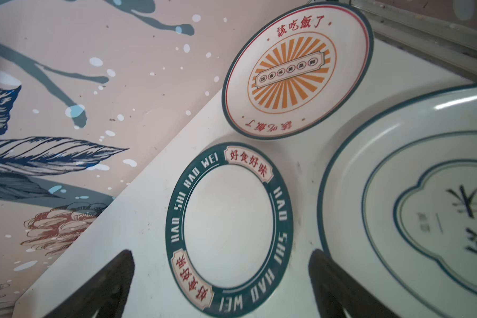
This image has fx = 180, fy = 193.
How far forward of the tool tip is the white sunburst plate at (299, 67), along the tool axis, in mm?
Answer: Looks like 183 mm.
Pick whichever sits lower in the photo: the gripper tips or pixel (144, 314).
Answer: Pixel (144, 314) is lower in the photo.
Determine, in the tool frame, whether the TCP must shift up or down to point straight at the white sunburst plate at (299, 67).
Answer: Move up.
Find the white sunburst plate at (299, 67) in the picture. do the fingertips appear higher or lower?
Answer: In the picture, the fingertips appear lower than the white sunburst plate at (299, 67).
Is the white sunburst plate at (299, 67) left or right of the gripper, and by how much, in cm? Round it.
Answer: Around 10 cm to the right.
